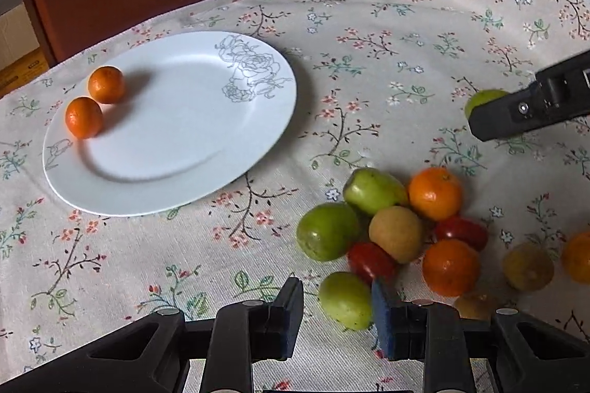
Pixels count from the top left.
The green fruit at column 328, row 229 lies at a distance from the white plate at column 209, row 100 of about 0.158 m.
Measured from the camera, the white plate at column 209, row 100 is 0.283 m away.
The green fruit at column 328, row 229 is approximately 0.034 m in width.
